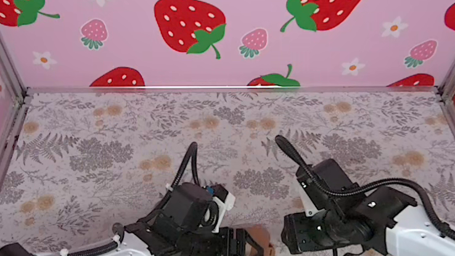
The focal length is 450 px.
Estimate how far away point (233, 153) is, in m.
1.103
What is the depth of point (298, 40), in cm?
114.4
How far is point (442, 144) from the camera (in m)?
1.124
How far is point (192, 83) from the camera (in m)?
1.249
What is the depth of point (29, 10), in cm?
107.7
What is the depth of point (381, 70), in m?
1.229
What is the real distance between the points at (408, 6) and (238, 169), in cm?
56.5
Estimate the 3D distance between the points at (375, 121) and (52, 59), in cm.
86.3
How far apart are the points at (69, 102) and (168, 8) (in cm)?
37.0
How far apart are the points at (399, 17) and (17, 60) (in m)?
0.979
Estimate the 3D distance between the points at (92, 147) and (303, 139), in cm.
52.7
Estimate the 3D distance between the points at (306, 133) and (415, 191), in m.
0.548
